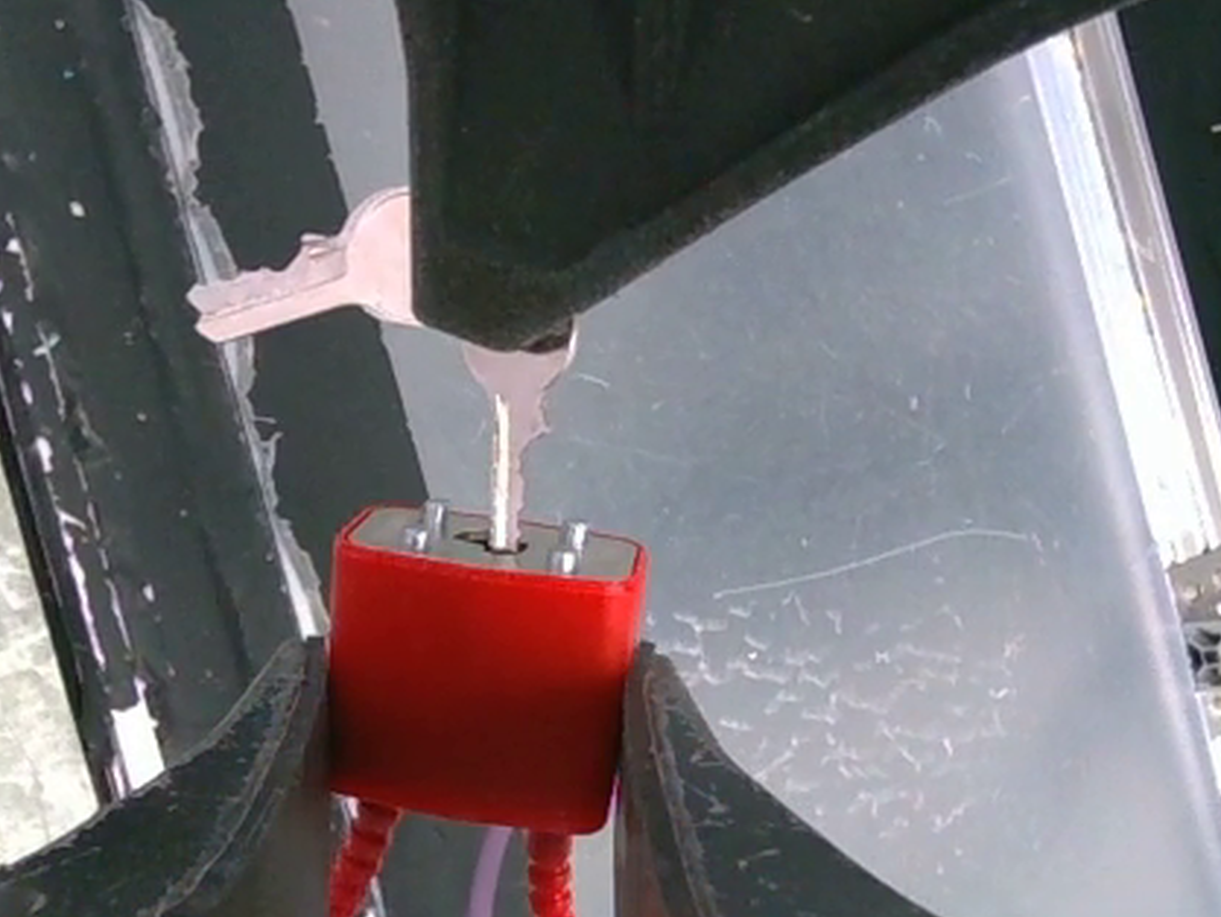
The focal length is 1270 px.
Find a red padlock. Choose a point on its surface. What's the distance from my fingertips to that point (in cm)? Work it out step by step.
Where the fingertips would meet: pixel (497, 679), depth ~ 14.9 cm
Red padlock: pixel (477, 638), depth ~ 13.1 cm
Forward = object depth - fingertip depth = 13.1 - 14.9 = -1.8 cm
Right of the fingertips ~ -0.1 cm
Down from the fingertips ~ -0.6 cm
Distance = sqrt(forward**2 + right**2 + down**2) = sqrt((-1.8)**2 + (-0.1)**2 + (-0.6)**2) = 1.9 cm
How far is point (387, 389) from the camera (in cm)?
42.2
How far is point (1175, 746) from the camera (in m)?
0.619
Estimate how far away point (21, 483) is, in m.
0.366
